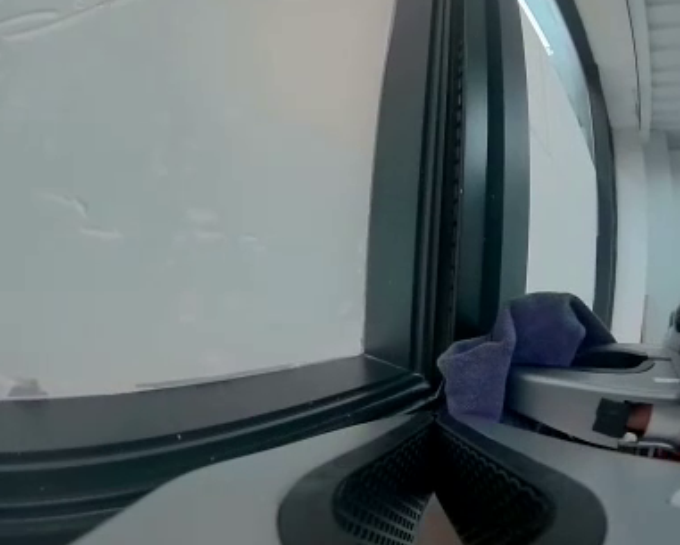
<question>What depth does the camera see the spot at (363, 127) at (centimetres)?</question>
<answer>22.0 cm</answer>
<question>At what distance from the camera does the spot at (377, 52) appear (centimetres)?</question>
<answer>22.1 cm</answer>
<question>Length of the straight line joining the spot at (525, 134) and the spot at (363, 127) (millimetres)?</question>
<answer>148 mm</answer>
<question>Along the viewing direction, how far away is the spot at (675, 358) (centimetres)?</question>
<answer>6.7 cm</answer>
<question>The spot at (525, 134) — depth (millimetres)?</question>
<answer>192 mm</answer>
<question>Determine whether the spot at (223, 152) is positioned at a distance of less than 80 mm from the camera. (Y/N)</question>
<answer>N</answer>
